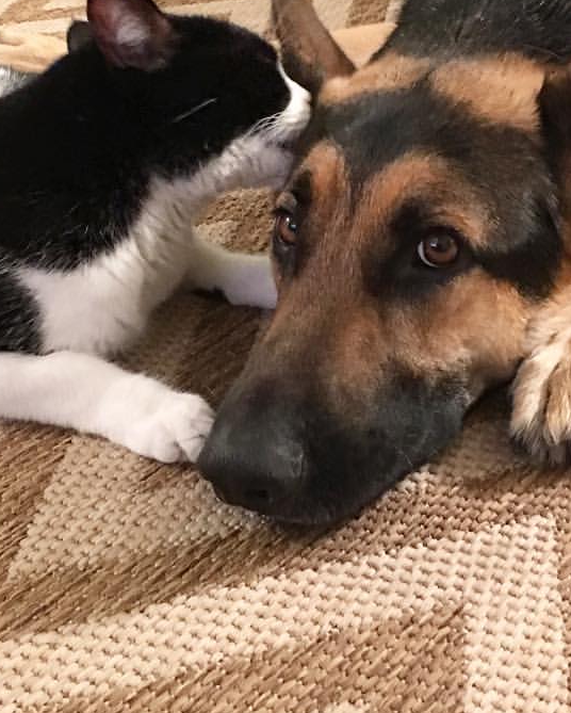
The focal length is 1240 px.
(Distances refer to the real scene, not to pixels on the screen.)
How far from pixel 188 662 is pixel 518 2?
805 millimetres

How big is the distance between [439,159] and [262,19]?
1389 millimetres

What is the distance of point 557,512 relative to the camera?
1.15 m

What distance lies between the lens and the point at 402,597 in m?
1.06

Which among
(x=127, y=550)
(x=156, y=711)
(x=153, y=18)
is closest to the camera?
(x=156, y=711)

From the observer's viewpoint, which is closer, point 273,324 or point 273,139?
point 273,324

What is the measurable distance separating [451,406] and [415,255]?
150mm

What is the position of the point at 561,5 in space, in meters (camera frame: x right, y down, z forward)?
(0.30, -0.39, 1.35)

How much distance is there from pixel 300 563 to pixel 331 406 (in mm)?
142

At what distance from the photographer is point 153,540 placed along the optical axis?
1.14 metres

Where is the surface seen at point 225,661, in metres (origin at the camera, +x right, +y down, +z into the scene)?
(-0.05, 0.24, 1.00)

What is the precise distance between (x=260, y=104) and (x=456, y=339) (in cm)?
42

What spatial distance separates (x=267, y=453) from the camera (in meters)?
1.05

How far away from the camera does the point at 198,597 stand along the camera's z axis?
107 centimetres

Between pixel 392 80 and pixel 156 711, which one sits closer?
pixel 156 711

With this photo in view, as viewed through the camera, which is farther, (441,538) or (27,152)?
(27,152)

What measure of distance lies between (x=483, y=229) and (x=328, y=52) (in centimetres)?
43

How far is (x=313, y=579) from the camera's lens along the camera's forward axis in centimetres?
108

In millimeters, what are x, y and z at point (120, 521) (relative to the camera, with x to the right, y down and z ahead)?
(-153, 153, 1164)

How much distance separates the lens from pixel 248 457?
1.05m

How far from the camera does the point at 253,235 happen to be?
1735 millimetres

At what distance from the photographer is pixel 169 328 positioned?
4.92 ft

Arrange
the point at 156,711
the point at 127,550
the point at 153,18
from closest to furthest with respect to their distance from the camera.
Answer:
1. the point at 156,711
2. the point at 127,550
3. the point at 153,18
